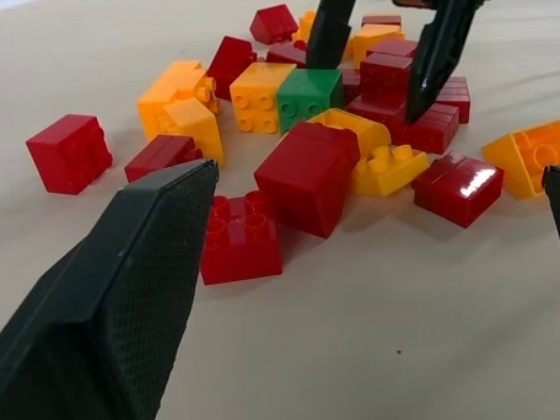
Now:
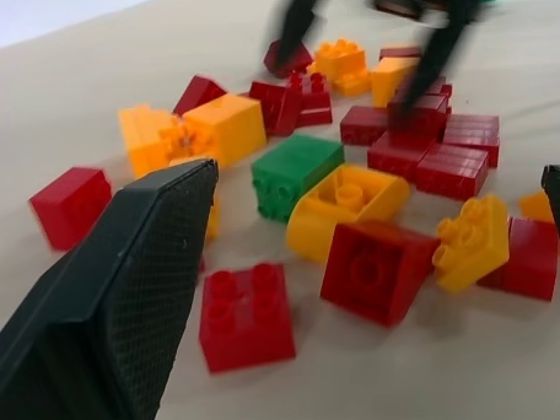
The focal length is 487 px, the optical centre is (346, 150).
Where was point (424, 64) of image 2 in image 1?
moved
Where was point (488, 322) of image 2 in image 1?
[457, 247]
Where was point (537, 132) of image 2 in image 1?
[512, 92]
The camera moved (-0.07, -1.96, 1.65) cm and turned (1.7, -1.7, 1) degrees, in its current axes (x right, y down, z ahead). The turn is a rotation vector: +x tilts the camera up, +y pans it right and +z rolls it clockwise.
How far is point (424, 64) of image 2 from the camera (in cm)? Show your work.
In image 1: it moved, so can't triangulate
Depth by eye ≈ 25.4 cm
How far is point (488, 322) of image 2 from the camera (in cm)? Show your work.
In image 1: (457, 247)
Lens distortion: small
Corrected for the turn = (457, 247) rotated by (-1.7, 1.7, -1) degrees = (475, 261)
Disparity in y = 261 − 322 = -61 px
Pixels from centre = 261 − 150 = 111 px
Depth = (focal length × move down − pixels from centre × move ahead) ÷ disparity = (487 × (-1.96) − 111 × 1.65) ÷ (-61) = (-954.52 − 183.15) ÷ (-61) = -1137.67 ÷ (-61) = 18.7 cm
